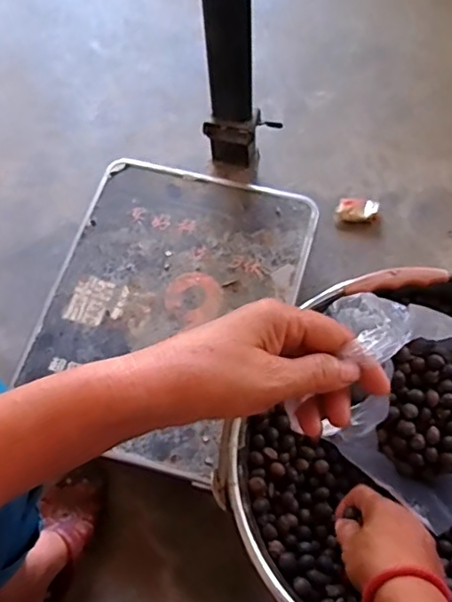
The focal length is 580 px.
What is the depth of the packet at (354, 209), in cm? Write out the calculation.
Edges: (335, 209), (378, 213)
Actual size ~ 6.6 cm
Size in the image = sqrt((378 - 335)**2 + (213 - 209)**2) = 43 px
Depth = focal length * actual size / size in the image = 580 * 6.6 / 43 = 89.0 cm
